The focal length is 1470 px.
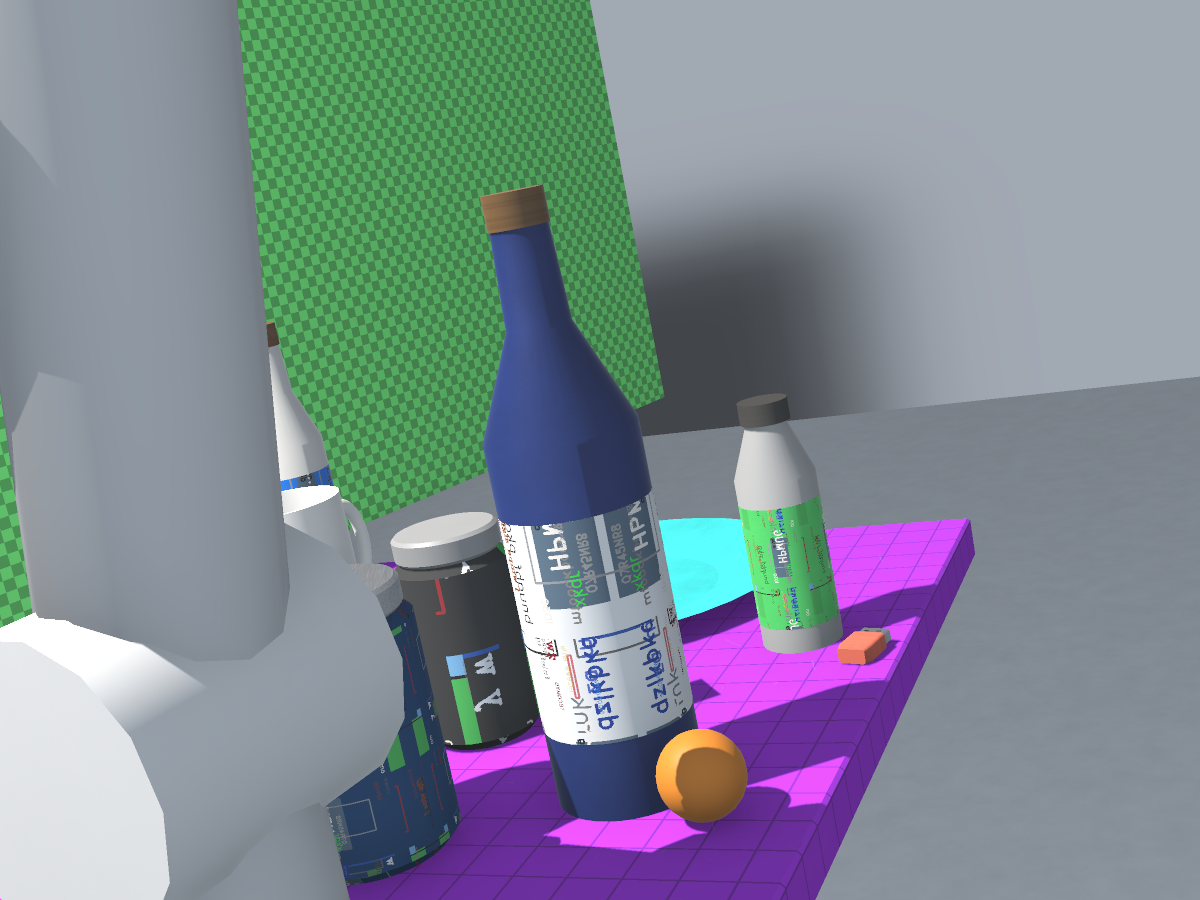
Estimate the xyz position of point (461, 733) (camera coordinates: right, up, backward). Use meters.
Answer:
(-0.077, -0.158, -0.822)

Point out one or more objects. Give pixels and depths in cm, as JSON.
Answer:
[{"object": "bottle", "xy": [580, 536], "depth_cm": 67.8}, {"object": "jar", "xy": [468, 628], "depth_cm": 80.8}]

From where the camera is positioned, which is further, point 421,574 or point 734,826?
point 421,574

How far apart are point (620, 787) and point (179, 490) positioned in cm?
32.2

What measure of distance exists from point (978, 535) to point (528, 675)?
3134 mm

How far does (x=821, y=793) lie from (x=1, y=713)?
0.380 metres

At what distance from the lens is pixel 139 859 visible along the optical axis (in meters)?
0.453

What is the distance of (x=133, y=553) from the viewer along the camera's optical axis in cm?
45.6

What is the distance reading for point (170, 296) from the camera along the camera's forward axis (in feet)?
1.440

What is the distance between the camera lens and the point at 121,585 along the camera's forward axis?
0.458 m

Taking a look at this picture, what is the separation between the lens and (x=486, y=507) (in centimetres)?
520.1

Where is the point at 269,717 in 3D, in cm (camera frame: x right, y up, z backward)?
(-10.8, -8.8, -48.2)

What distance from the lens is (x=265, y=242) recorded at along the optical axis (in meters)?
5.011

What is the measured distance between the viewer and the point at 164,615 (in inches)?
18.26

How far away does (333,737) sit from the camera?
51.0 cm

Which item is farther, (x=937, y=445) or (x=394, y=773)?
(x=937, y=445)

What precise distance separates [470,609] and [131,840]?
0.364 metres

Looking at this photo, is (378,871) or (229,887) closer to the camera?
(229,887)
